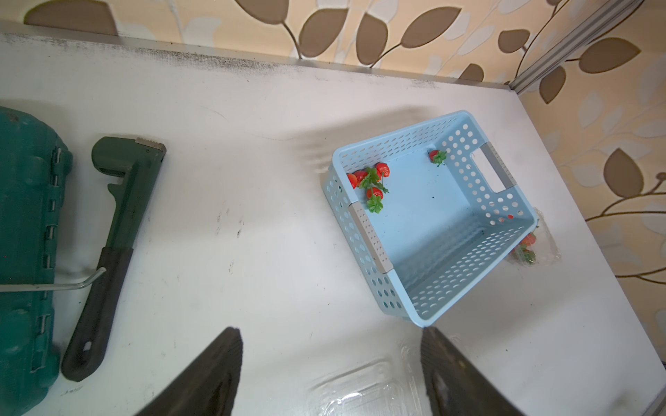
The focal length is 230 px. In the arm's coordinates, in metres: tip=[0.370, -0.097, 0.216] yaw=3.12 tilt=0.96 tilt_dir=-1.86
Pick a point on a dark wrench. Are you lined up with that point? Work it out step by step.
Dark wrench: pixel (119, 231)
Where the gripper would land if lowered straight down: (271, 328)
Gap right in the image: about -0.163 m
Gap up in the image: about 0.086 m
Image right, in the arm's axes = (cos(yaw), sin(yaw)) = (cos(3.12), sin(3.12)) = (-1.000, 0.022)
Image up, in the arm's axes = (-sin(yaw), cos(yaw)) = (-0.022, -1.000)
Move = gap right * image right + gap up * image up = -0.163 * (-1.000, 0.022) + 0.086 * (-0.022, -1.000) = (0.161, -0.090) m
Target = tip + move = (0.370, -0.097) + (0.161, -0.090) = (0.531, -0.187) m
Length of the move = sqrt(0.161^2 + (-0.090)^2) = 0.184 m
Lined up (within 0.02 m)? 0.184 >= 0.02, so no
